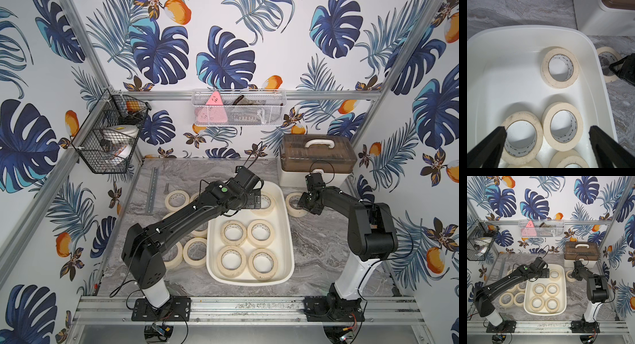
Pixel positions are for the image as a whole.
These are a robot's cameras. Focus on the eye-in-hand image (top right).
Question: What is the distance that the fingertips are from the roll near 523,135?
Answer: 209 mm.

